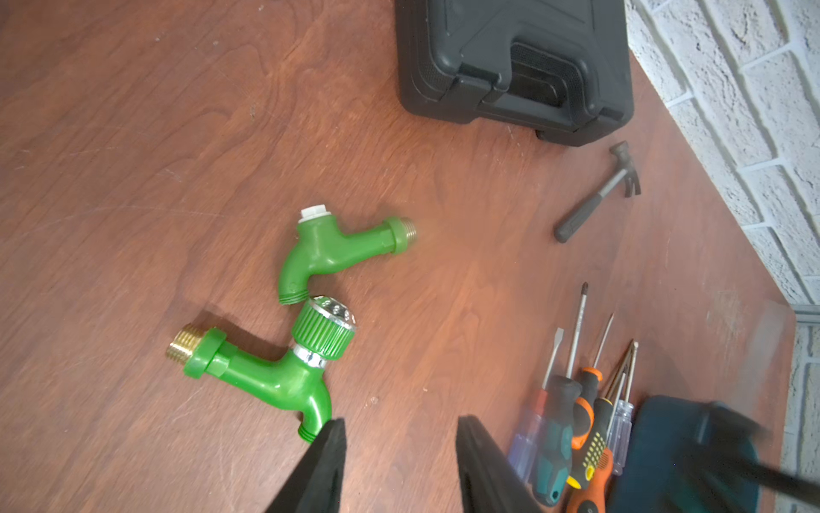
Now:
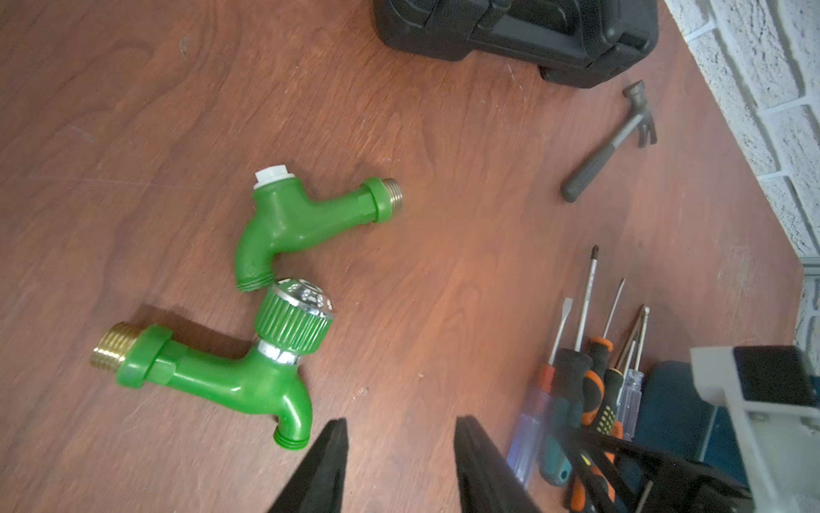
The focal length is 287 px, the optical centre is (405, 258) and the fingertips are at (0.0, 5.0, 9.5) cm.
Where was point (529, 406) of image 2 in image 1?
[523, 426]
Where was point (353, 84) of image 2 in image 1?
[380, 141]
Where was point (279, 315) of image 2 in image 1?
[314, 325]
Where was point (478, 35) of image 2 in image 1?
[482, 107]
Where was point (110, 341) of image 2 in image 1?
[182, 338]
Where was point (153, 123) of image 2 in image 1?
[225, 168]
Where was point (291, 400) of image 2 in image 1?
[315, 400]
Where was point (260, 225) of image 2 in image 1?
[302, 252]
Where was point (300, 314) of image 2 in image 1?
[331, 325]
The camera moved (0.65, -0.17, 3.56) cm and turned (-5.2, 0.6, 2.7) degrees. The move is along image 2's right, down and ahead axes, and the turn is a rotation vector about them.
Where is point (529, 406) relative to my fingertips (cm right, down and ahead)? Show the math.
Match in image 1: (523, 426)
Lens distortion: small, but non-square pixels can throw off triangulation
Depth by eye ≈ 26.7 cm
Right of the camera ≈ 11.6 cm
Down from the camera ≈ 12.8 cm
Offset = (right, down, depth) − fingertips = (11.6, 12.8, 26.7) − (0.0, 5.0, 9.5) = (11.6, 7.8, 17.2) cm
Between the fingers? no
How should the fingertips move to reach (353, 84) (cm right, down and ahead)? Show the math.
Match in image 1: (380, 141)
Lens distortion: small, but non-square pixels can throw off triangulation
Depth by eye ≈ 19.5 cm
Right of the camera ≈ -3.5 cm
Down from the camera ≈ -11.1 cm
Offset = (right, down, depth) − fingertips = (-3.5, -11.1, 19.5) − (0.0, 5.0, 9.5) = (-3.5, -16.1, 10.0) cm
Between the fingers? no
